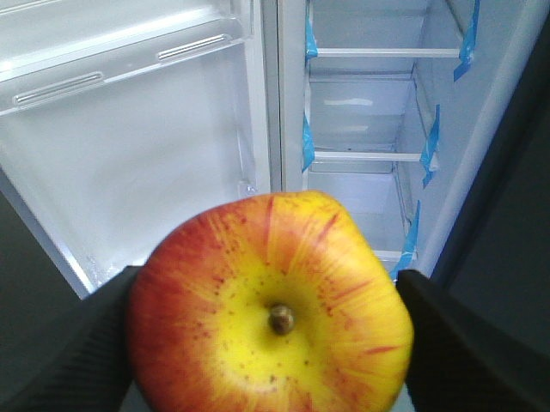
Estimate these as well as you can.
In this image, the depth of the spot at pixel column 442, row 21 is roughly ninety-one centimetres.
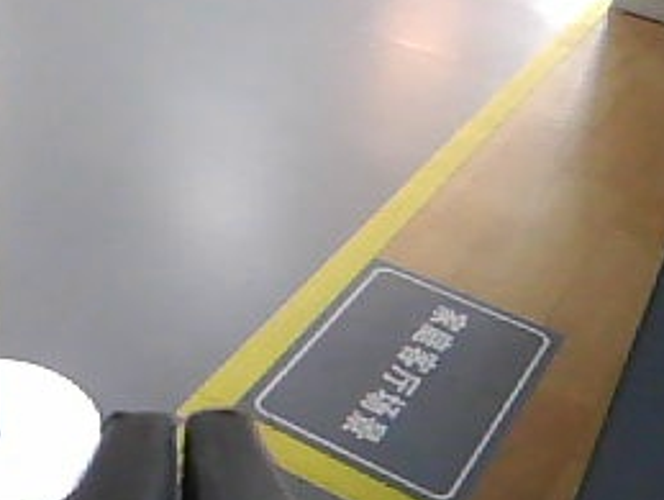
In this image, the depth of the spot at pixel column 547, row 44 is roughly two hundred seventy-nine centimetres.
